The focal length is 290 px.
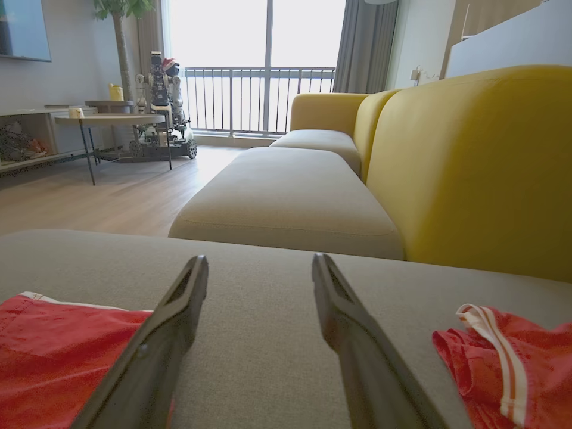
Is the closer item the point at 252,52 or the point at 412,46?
the point at 412,46

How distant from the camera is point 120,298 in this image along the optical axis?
32.0 cm

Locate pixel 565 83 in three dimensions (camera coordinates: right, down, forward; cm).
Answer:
(42.5, -20.0, 47.3)

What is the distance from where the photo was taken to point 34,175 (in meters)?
2.074

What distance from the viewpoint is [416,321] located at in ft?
1.076

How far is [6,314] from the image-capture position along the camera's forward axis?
21.2 centimetres

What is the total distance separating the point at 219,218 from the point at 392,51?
9.639ft

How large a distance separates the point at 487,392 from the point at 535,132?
0.440m

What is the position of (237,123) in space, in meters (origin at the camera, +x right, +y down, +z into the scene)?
(-0.597, -1.118, 3.569)

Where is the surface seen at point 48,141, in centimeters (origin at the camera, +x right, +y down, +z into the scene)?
(-176.6, -54.7, 198.7)

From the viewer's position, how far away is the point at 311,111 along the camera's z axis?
2.573m

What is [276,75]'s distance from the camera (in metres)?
3.341

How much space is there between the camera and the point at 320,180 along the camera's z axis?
0.965 meters

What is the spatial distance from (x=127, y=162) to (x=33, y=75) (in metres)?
1.030

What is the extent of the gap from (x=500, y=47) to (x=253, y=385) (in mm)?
1308

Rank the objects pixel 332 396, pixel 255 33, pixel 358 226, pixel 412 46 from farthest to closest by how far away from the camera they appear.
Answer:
pixel 255 33 > pixel 412 46 > pixel 358 226 > pixel 332 396

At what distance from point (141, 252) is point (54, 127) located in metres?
2.270

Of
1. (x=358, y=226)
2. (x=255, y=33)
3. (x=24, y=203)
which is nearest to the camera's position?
(x=358, y=226)

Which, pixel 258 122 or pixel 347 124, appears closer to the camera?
pixel 347 124

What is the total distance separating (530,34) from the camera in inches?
34.82

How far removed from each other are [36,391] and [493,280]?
51.5 cm

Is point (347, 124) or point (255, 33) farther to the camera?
point (255, 33)

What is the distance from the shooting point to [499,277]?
43.7cm
